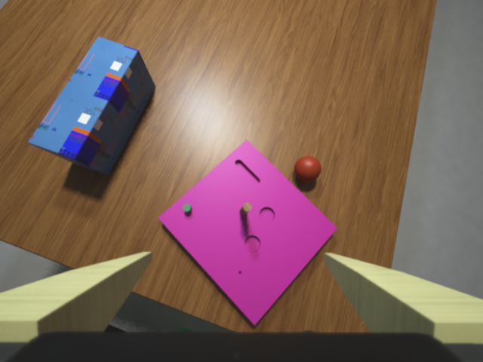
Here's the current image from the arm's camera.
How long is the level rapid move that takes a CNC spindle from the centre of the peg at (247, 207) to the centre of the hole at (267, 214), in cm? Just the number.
3.7
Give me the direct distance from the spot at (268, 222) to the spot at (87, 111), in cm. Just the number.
29.2
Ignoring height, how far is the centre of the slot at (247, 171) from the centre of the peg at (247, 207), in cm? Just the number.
6.4
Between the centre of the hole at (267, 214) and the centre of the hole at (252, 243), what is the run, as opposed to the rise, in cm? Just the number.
4.9
